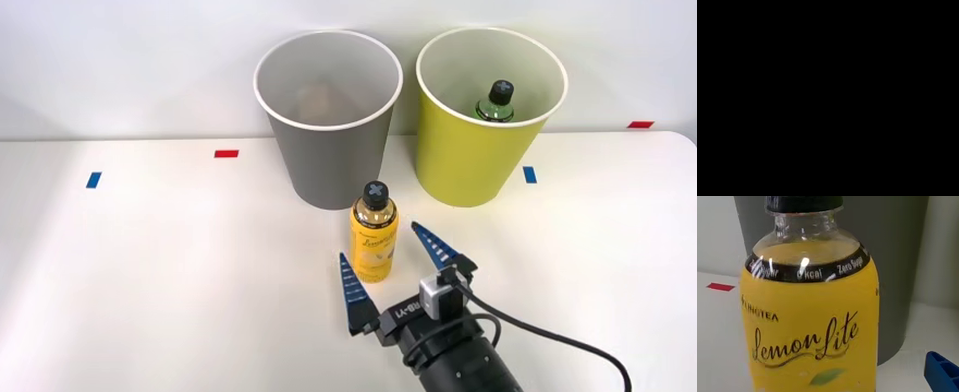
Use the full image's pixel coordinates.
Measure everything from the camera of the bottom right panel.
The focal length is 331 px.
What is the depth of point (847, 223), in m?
0.251
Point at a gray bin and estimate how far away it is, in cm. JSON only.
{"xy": [857, 219], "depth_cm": 25.0}
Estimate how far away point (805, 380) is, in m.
0.133
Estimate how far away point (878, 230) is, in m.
0.259
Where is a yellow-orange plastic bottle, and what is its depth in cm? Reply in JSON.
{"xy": [814, 369], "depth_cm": 13.1}
